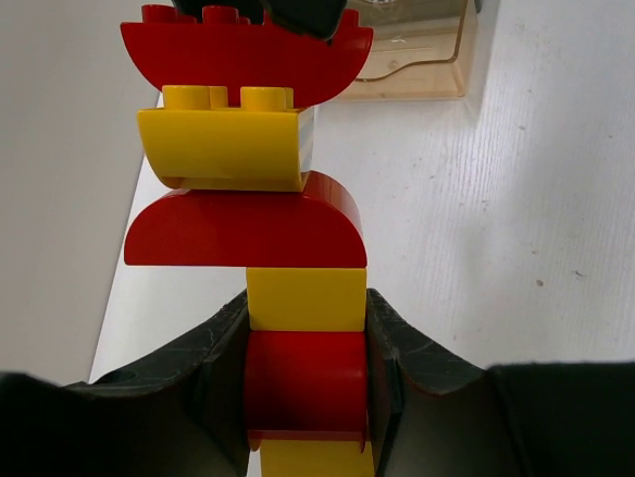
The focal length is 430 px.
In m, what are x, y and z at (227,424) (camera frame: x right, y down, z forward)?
(-0.020, 0.041, 0.094)

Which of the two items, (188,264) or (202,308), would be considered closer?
(188,264)

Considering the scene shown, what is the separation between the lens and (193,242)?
0.103 metres

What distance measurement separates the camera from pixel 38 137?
45.2 centimetres

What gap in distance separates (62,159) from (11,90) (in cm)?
7.8

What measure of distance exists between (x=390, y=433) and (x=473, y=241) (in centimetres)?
30.2

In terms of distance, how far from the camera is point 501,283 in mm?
335

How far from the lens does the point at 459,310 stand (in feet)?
1.134

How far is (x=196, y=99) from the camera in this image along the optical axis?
88mm

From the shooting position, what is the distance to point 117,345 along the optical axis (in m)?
0.521

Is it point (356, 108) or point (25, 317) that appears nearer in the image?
point (356, 108)

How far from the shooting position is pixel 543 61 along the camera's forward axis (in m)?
0.353

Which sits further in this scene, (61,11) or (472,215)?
(61,11)

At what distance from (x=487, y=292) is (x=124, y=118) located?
0.465 m

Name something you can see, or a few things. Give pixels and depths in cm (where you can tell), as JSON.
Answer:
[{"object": "red brick", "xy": [306, 380], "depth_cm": 10.8}, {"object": "amber bin", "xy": [411, 59]}]

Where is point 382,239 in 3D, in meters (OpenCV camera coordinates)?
(0.059, 0.001, 0.389)

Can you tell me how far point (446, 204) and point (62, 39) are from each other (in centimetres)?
43.5

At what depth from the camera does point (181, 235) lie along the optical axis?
10.3 centimetres
